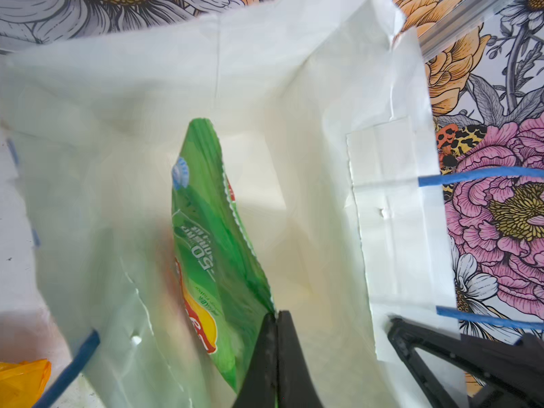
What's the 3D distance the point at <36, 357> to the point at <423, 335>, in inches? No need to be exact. Roughly 15 inches
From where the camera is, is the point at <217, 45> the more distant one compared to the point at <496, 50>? No
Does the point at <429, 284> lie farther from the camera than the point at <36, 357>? No
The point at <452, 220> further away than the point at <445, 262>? Yes
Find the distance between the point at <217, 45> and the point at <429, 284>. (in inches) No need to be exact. Roughly 7 inches
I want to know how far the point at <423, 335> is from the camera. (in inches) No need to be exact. Roughly 6 inches
